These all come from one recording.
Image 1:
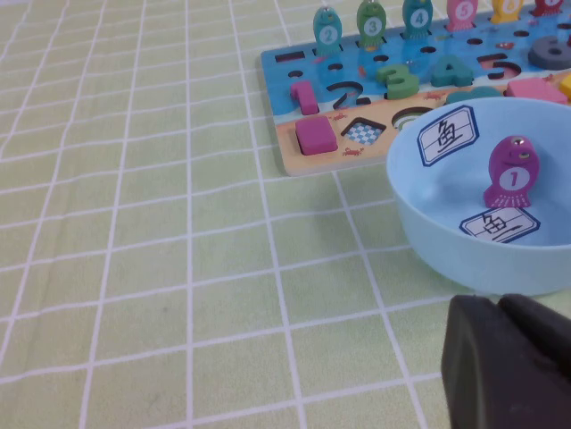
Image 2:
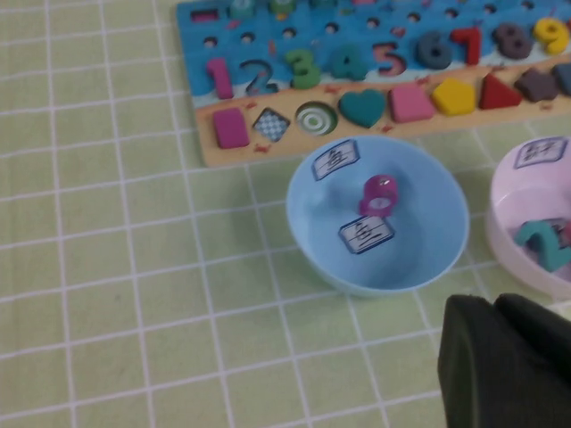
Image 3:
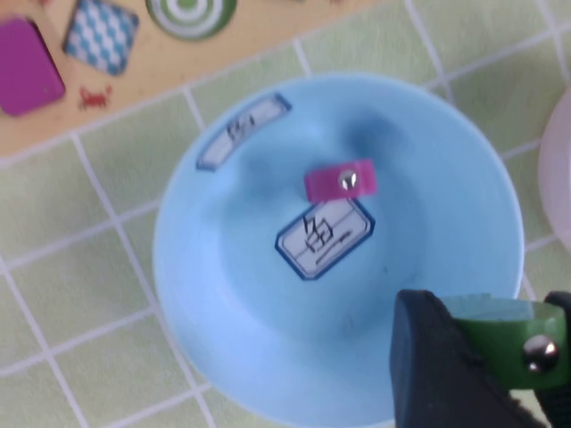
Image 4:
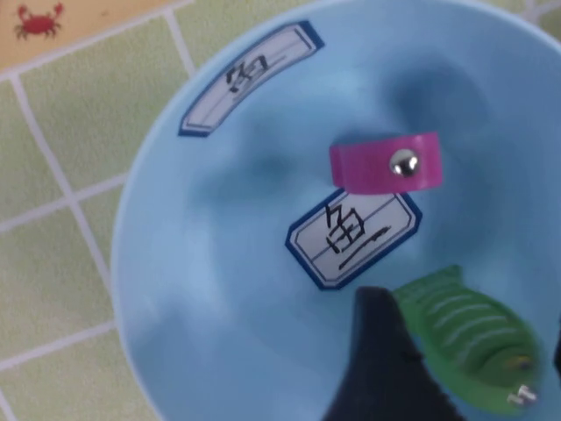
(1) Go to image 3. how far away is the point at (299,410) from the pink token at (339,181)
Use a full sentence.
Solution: The vector from the pink token at (339,181) to the point at (299,410) has a length of 78 mm.
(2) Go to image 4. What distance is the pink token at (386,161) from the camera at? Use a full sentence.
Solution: The distance between the camera and the pink token at (386,161) comes out to 120 mm.
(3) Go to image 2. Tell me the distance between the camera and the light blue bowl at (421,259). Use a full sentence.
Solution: The light blue bowl at (421,259) is at a depth of 383 mm.
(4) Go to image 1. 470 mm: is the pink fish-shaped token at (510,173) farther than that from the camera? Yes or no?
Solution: no
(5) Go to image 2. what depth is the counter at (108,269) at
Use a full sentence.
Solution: The depth at the counter at (108,269) is 380 mm.
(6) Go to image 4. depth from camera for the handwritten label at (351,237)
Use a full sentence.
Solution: The camera is separated from the handwritten label at (351,237) by 161 mm.
